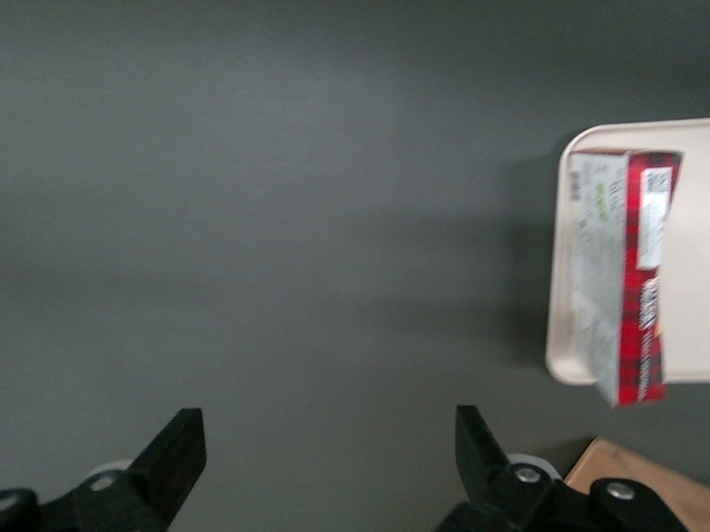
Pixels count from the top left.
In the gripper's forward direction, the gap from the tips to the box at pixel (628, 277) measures 7.0 inches.
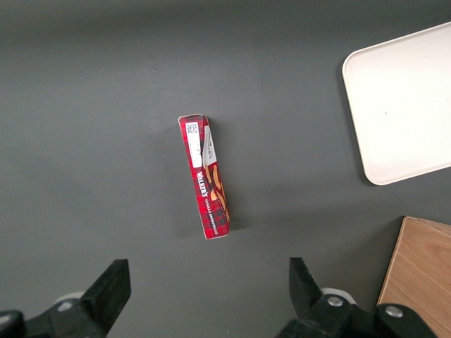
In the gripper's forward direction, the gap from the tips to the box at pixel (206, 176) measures 11.8 inches.
